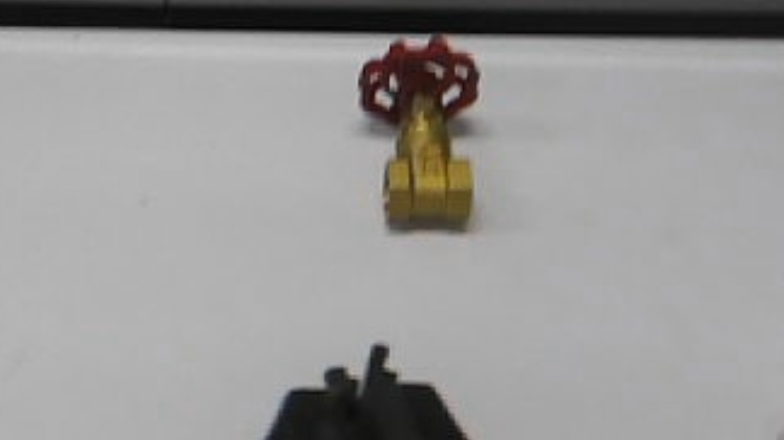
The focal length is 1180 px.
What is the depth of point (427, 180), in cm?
46.8
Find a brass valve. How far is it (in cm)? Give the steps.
Position in the image: (417, 88)
Edges: (413, 226), (421, 48)
Size in pixels = √((421 - 413)² + (226 - 48)²) = 178 px
True size ≈ 7.6 cm
Depth = focal length × true size / size in pixels = 1180 × 7.6 / 178 = 50.4 cm
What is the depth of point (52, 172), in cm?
49.4
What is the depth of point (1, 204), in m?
0.48
